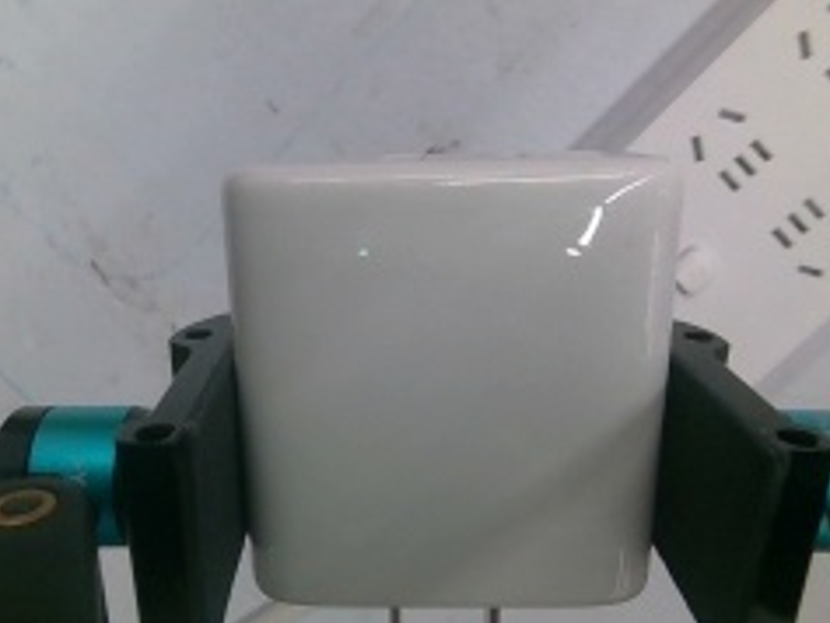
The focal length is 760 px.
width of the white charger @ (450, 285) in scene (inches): 2.0
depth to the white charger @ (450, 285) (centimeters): 8.5
